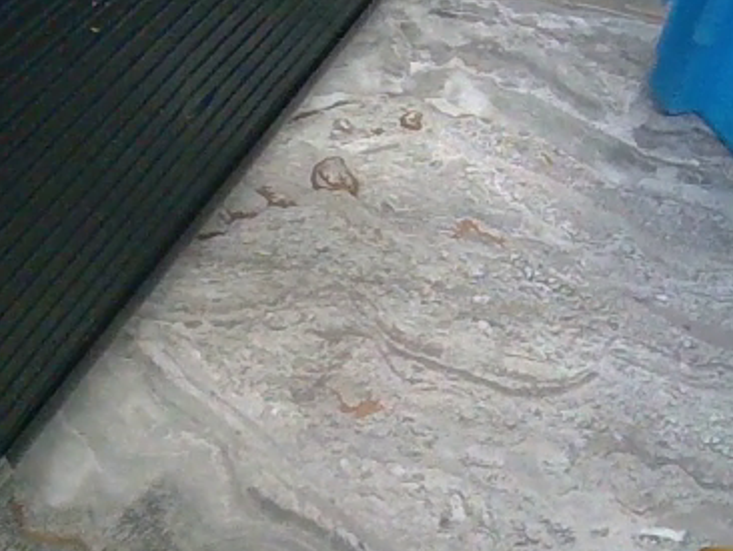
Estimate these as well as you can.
farthest of the point at (419, 419) and the point at (115, 207) ... The point at (419, 419).
the point at (119, 409) camera range ... 174 mm.
the point at (541, 347) depth value ... 193 mm.
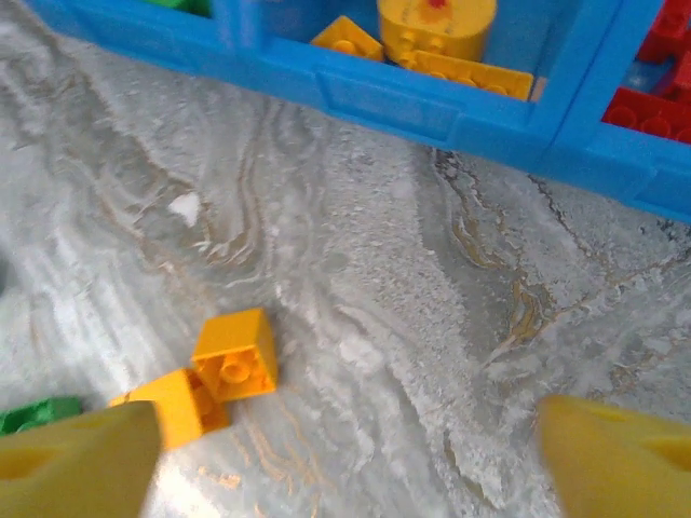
farthest of the point at (136, 289) and the point at (618, 58) ... The point at (136, 289).
the point at (605, 242) camera range ... 215 mm.
the point at (93, 121) depth value ... 275 mm.
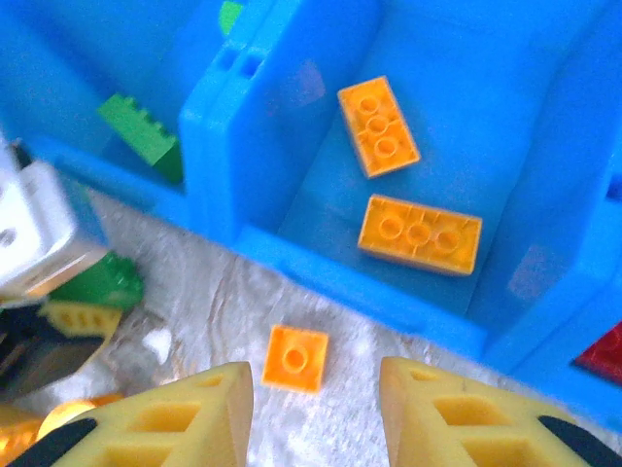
the point at (85, 86) camera range ... 252 mm.
the point at (350, 203) depth value ... 249 mm.
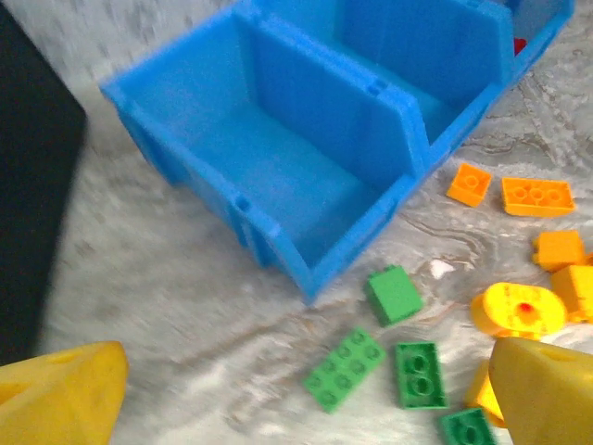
the point at (253, 158) camera range ... 395 mm.
the point at (228, 403) depth value ... 289 mm.
